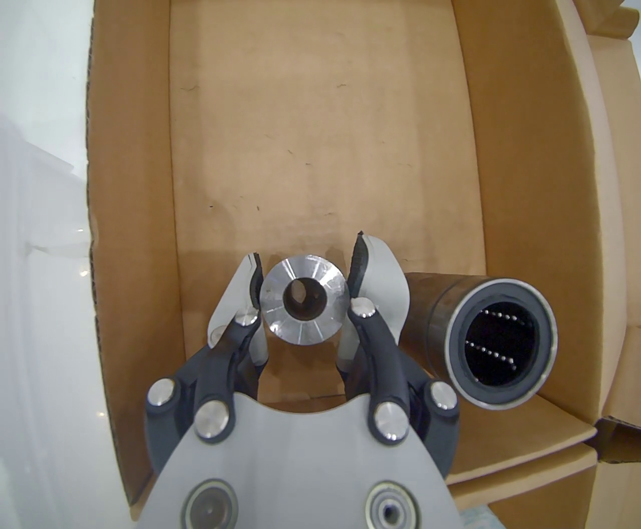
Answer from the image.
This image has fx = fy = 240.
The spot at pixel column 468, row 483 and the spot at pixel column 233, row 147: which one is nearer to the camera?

The spot at pixel column 468, row 483.

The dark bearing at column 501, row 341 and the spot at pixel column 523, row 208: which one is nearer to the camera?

The dark bearing at column 501, row 341.

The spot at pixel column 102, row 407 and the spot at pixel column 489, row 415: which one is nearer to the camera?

The spot at pixel column 102, row 407.

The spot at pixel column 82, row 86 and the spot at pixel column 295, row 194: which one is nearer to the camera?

The spot at pixel column 82, row 86.

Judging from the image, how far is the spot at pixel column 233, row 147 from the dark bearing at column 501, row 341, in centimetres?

Approx. 17.5 cm.

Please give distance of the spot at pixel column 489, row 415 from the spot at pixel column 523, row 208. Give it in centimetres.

Approx. 11.8 cm.

